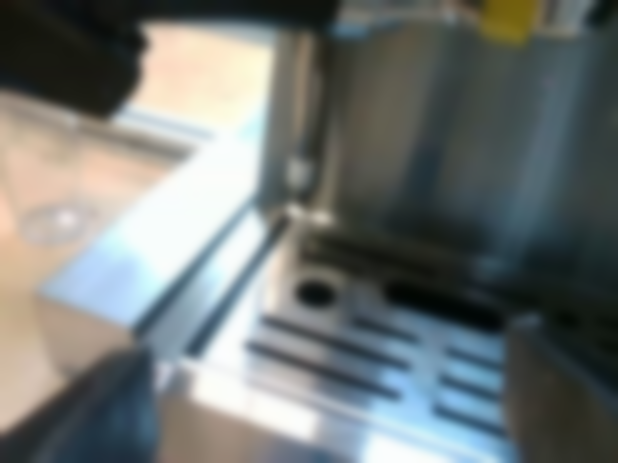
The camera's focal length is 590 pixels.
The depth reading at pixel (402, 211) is 29.7 centimeters.
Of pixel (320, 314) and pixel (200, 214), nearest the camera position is pixel (320, 314).
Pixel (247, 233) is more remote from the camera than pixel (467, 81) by 5.1 centimeters.
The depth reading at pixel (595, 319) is 27.3 centimeters.
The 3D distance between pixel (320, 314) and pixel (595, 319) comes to 12.7 centimeters.
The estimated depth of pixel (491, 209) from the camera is 28.1 centimeters.
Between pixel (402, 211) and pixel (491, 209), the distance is 4.3 centimeters.
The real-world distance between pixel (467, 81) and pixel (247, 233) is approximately 13.0 centimeters.
